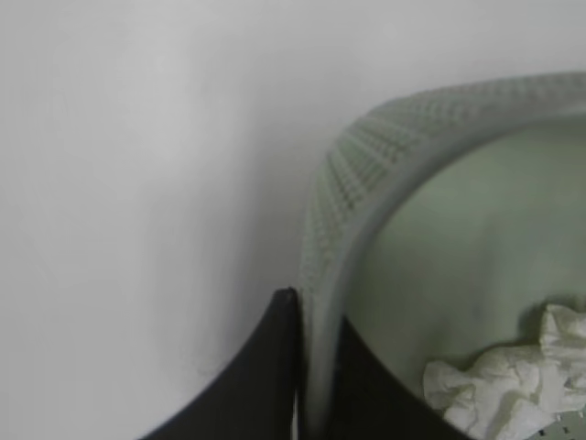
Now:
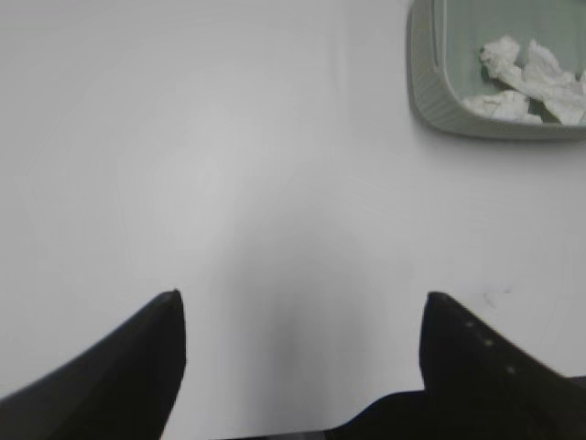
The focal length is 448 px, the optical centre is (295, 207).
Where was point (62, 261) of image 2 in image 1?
out of view
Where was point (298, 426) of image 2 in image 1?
out of view
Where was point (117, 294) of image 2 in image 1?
out of view
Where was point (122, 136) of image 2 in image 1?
out of view
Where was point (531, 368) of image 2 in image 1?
on the gripper
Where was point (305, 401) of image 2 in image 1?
out of view
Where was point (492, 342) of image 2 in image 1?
on the gripper
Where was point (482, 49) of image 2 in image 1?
out of view
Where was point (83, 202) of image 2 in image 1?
out of view
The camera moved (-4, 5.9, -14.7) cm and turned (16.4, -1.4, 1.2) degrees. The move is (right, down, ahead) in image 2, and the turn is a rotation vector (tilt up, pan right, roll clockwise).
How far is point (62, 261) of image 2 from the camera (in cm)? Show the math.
Match in image 1: out of view, so can't triangulate
Estimated depth ≈ 36.2 cm
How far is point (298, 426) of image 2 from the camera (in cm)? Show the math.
Match in image 1: out of view, so can't triangulate
Estimated depth ≈ 36.3 cm
